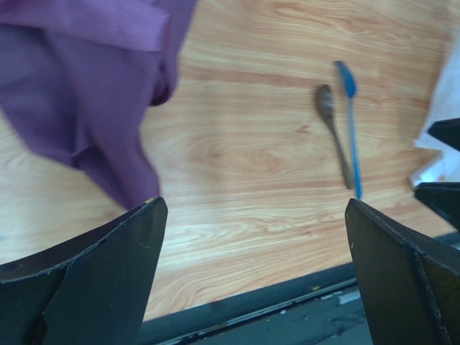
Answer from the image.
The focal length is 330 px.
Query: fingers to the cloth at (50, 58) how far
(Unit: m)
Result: roughly 0.266 metres
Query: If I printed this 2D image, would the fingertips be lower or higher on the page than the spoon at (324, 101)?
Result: The fingertips are lower in the 2D image.
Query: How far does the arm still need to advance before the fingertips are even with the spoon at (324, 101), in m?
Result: 0.293 metres forward.
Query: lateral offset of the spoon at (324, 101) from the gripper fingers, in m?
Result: Close to 0.095 metres to the right.
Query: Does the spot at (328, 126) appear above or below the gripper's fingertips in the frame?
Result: In the frame, the spot at (328, 126) is above the gripper's fingertips.
